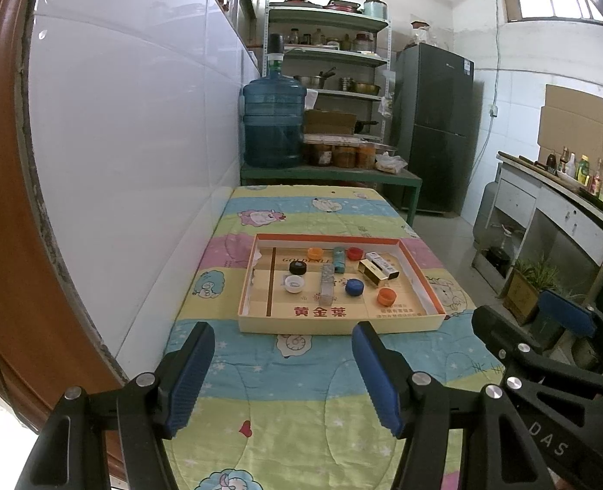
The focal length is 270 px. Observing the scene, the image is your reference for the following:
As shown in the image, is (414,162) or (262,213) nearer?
(262,213)

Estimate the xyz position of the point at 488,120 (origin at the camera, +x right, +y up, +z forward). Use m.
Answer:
(1.646, 1.088, 1.702)

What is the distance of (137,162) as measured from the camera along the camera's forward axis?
0.242 meters

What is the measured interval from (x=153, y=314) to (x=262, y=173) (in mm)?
863

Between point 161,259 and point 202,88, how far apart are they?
1.196 feet

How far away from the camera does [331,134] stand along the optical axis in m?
1.123

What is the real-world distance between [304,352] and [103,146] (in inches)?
12.63

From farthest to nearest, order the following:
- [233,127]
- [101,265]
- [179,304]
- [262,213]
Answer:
[233,127] → [262,213] → [179,304] → [101,265]

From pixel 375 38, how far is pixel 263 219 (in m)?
2.293

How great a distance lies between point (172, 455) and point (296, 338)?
0.714 ft

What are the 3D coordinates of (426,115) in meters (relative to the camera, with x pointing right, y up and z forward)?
(1.008, 1.035, 1.782)

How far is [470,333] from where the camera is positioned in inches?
13.76

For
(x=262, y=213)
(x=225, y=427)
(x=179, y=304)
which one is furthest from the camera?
(x=262, y=213)

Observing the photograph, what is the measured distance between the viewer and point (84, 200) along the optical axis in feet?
0.520

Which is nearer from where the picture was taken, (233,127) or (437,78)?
(233,127)

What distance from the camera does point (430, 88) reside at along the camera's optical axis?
1655 mm

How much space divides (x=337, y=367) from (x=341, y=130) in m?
1.105

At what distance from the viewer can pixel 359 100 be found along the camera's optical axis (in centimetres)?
215.7

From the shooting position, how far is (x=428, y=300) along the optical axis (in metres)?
0.398

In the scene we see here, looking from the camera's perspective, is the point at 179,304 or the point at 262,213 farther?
the point at 262,213

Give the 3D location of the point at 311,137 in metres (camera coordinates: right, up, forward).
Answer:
(0.047, 0.475, 1.104)

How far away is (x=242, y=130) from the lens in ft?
3.447

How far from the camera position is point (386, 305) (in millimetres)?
400
